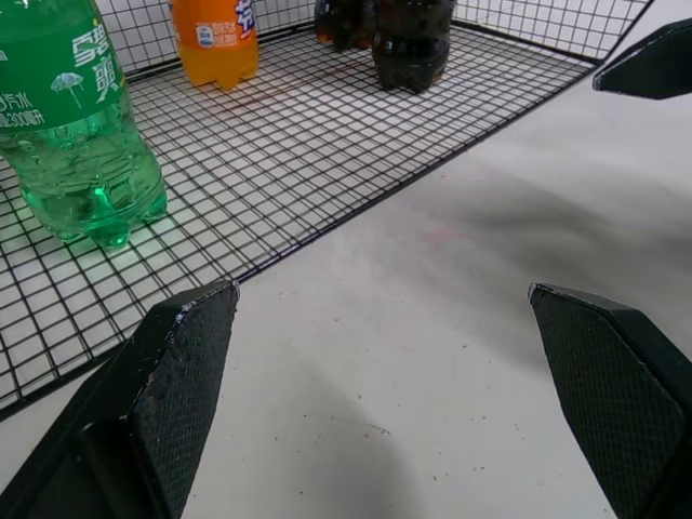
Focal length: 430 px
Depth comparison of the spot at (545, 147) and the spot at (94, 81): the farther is the spot at (545, 147).
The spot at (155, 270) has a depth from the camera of 206 mm.
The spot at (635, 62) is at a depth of 167 mm.
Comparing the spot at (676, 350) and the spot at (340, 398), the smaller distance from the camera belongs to the spot at (676, 350).
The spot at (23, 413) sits 149 mm from the camera.
